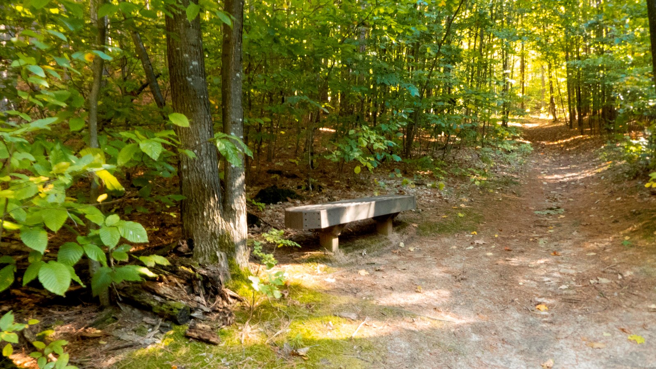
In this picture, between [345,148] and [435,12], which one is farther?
[435,12]

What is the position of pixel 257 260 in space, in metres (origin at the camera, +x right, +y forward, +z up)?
(-0.86, 4.59, -0.92)

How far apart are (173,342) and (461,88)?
878 centimetres

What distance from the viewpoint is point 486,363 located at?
3.04m

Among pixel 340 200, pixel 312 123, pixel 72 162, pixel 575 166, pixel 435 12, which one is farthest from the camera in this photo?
pixel 575 166

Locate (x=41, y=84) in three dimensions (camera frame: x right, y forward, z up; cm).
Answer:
(-133, 175, 46)

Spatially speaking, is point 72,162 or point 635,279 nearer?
point 72,162

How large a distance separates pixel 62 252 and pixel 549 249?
5732 mm

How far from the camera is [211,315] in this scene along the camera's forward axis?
321cm

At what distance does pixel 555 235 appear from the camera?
598 cm

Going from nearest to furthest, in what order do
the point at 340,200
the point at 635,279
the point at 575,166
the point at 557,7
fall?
1. the point at 635,279
2. the point at 340,200
3. the point at 575,166
4. the point at 557,7

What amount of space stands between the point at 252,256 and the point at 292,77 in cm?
278

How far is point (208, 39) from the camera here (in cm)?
596

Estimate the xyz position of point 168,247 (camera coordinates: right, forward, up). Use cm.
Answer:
(-156, 369, -62)

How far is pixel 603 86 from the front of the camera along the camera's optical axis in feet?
42.3

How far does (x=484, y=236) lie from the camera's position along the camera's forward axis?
20.5ft

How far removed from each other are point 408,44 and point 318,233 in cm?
591

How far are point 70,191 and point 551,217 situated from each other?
25.2 ft

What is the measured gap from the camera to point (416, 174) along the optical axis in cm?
964

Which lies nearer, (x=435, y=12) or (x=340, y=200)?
(x=340, y=200)

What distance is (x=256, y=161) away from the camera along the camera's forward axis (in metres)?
8.84

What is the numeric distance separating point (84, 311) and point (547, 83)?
96.6 feet

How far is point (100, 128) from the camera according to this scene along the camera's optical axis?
146 inches
